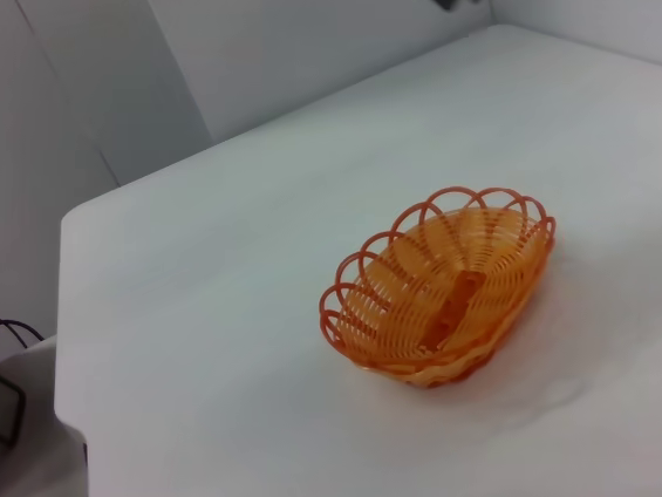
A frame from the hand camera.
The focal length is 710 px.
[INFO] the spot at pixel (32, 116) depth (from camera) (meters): 1.181
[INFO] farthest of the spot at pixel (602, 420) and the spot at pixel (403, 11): spot at pixel (403, 11)
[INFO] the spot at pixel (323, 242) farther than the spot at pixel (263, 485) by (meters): 0.215
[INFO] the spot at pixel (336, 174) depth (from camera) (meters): 0.739
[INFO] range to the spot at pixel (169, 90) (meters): 1.211
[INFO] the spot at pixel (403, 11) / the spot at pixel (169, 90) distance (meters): 0.467
